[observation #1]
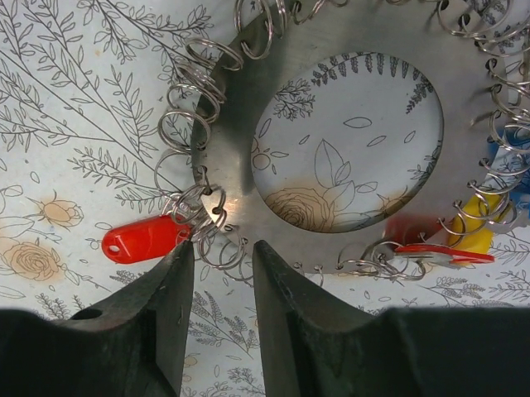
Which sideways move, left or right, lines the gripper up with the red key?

left

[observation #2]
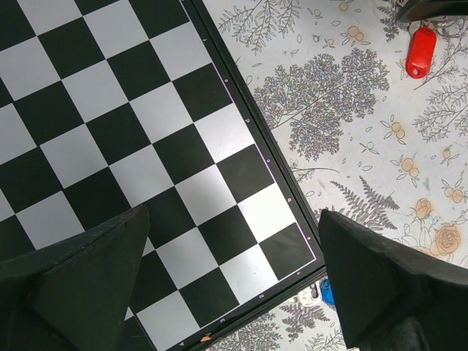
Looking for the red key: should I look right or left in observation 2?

right

